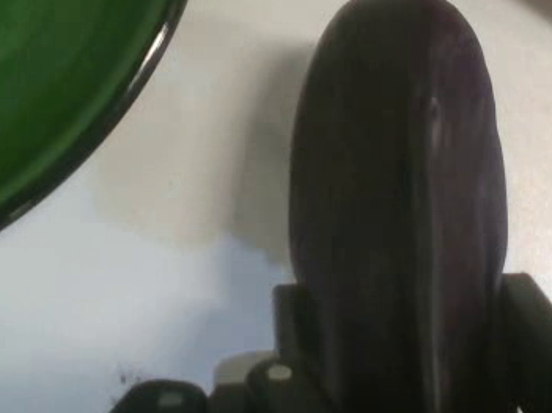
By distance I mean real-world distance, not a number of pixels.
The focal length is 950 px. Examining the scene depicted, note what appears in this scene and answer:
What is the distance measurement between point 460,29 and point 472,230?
43mm

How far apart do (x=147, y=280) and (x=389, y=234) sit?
89mm

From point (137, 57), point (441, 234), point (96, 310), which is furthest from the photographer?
point (96, 310)

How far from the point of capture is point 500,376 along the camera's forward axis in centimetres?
17.2

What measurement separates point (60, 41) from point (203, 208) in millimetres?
57

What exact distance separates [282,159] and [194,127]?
0.025 m

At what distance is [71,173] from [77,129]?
0.012 m

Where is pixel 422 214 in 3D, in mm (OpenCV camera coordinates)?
(26, 1, 173)

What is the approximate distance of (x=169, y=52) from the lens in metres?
0.253

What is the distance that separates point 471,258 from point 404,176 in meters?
0.019

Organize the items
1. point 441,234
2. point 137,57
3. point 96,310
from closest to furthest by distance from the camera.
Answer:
point 441,234
point 137,57
point 96,310

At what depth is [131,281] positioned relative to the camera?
0.244 metres

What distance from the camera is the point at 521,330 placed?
167mm

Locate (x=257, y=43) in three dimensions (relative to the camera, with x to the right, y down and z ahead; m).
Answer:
(-0.005, -0.044, 0.255)

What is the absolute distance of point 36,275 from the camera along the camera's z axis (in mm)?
243

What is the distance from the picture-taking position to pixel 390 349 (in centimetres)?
16.9

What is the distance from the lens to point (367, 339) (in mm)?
172

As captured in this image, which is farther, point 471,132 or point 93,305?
point 93,305

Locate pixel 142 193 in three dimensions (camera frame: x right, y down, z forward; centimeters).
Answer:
(-3.5, -0.3, 24.7)

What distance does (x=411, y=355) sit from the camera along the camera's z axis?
166 mm

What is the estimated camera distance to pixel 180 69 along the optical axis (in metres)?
0.252

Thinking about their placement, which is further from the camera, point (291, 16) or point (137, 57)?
point (291, 16)

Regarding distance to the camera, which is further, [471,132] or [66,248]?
[66,248]
